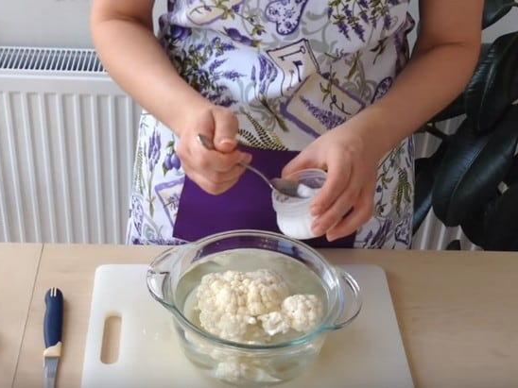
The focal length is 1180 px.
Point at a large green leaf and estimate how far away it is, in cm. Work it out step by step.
Pixel: (474, 168)
Edge pixels: (439, 218), (515, 109)
Size in the image = √((515 - 439)² + (218 - 109)²) = 133 px
Real size ≈ 21.0 cm
Distance = focal length · real size / size in the image = 1180 · 21.0 / 133 = 186.3 cm
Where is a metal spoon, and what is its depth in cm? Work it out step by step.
Pixel: (272, 183)
Edge pixels: (198, 138), (301, 196)
Size in the image = √((301 - 198)² + (196 - 138)²) = 118 px
Real size ≈ 12.9 cm
Distance = focal length · real size / size in the image = 1180 · 12.9 / 118 = 129.0 cm
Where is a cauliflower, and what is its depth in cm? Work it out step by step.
Pixel: (253, 306)
Edge pixels: (197, 299), (322, 313)
Size in the image = √((322 - 197)² + (313 - 299)²) = 126 px
Real size ≈ 13.1 cm
Distance = focal length · real size / size in the image = 1180 · 13.1 / 126 = 122.7 cm
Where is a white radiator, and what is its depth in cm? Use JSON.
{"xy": [51, 143], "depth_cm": 205.7}
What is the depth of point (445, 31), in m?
1.404
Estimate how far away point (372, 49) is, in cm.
142.7
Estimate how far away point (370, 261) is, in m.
1.389
